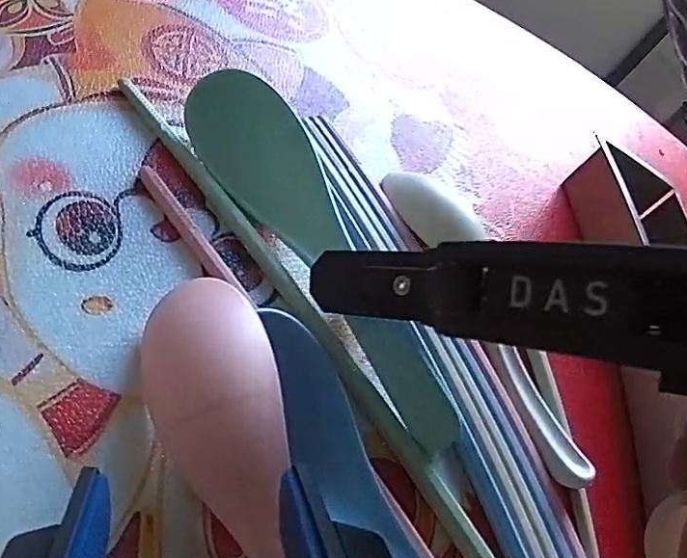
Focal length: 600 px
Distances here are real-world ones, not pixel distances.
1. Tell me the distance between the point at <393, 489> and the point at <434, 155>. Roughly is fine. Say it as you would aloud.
Seventeen centimetres
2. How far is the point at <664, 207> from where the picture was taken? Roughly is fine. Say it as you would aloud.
Thirty-seven centimetres
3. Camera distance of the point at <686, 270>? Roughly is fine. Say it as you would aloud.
Eight centimetres
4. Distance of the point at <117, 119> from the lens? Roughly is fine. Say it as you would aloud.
Twenty centimetres
